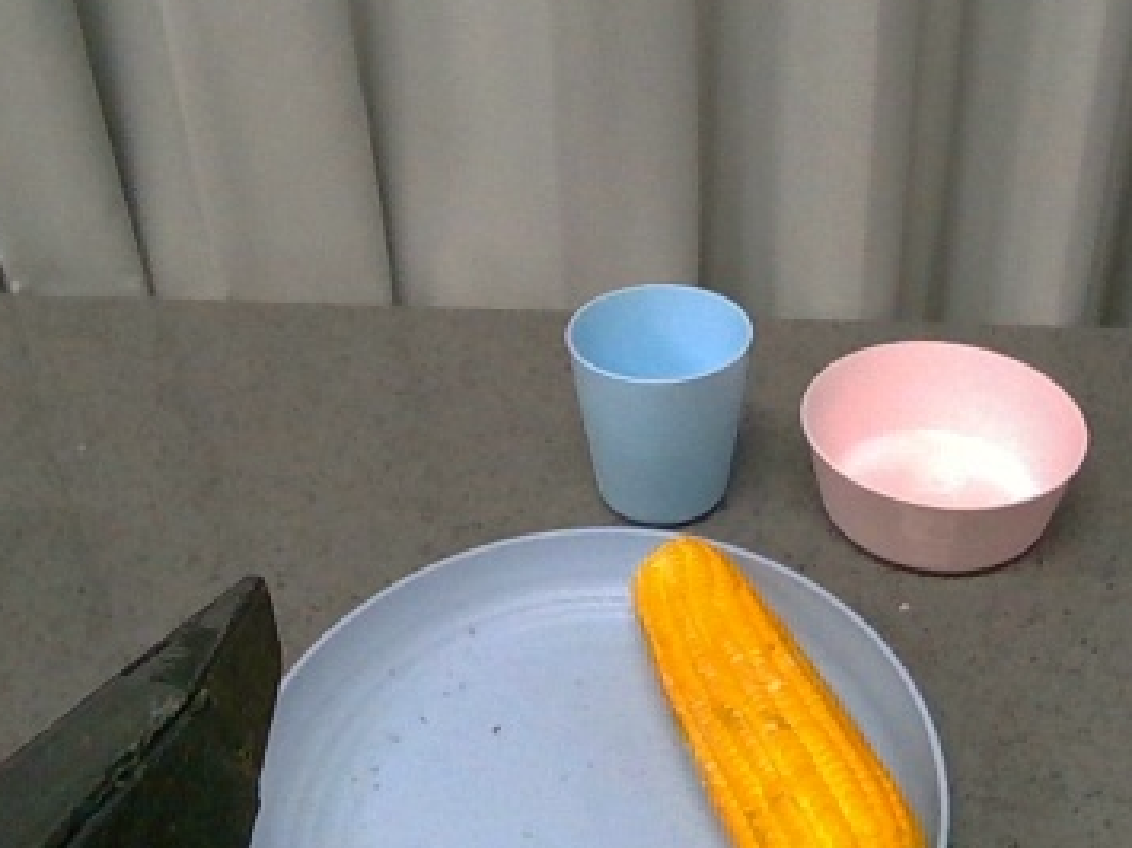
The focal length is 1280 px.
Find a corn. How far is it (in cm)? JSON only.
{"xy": [824, 833], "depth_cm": 35.9}
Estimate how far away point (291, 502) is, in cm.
56.6
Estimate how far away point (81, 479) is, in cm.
58.3
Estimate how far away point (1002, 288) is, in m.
0.704
